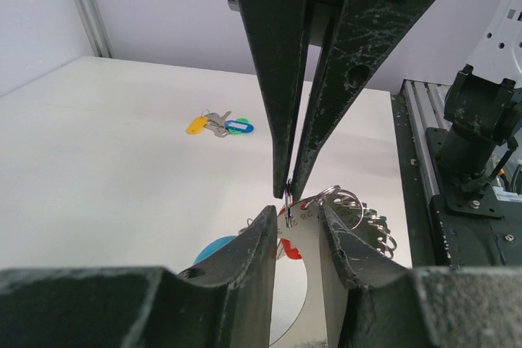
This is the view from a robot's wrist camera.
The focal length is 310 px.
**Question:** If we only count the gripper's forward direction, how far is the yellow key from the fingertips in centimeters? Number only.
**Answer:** 32.0

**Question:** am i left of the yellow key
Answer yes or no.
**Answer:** No.

